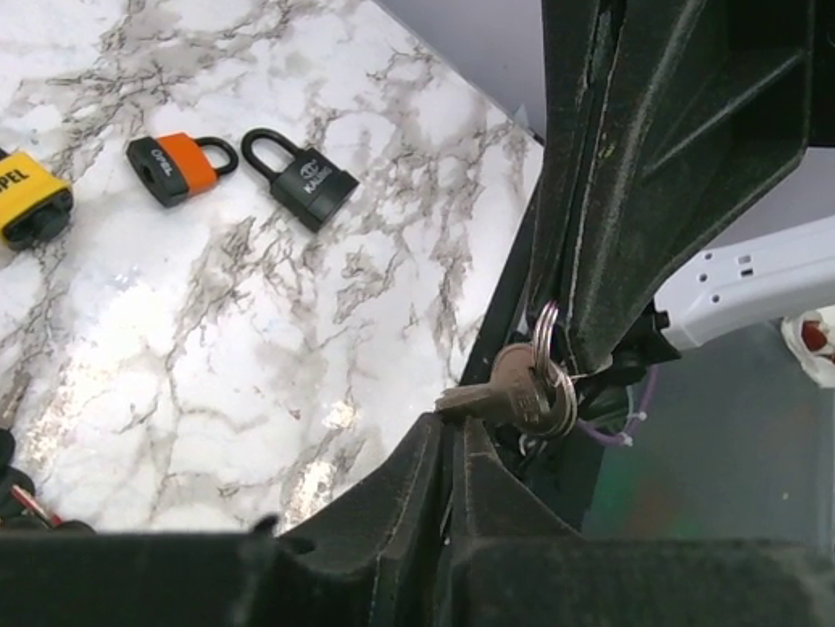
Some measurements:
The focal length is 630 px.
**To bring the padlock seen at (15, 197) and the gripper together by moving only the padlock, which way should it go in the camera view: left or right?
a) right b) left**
a

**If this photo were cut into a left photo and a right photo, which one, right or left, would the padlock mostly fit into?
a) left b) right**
a

